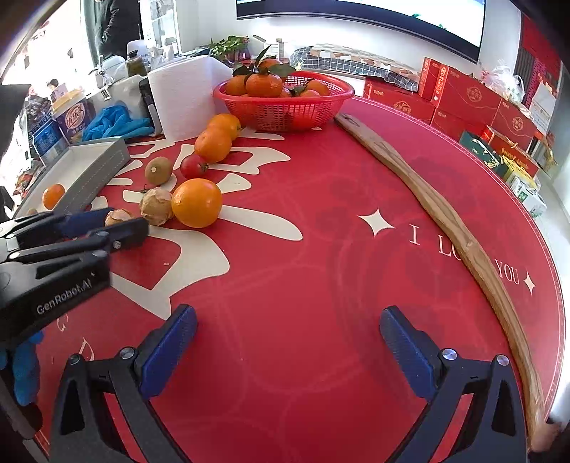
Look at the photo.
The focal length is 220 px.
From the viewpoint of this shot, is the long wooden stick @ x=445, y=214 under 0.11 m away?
no
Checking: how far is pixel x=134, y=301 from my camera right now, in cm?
11.4 cm
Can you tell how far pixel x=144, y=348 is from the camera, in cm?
6.6 cm
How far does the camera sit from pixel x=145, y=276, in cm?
12.5 cm
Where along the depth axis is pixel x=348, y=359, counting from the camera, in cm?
9.9 cm
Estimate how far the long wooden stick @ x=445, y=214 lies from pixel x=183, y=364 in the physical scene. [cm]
21.4 cm
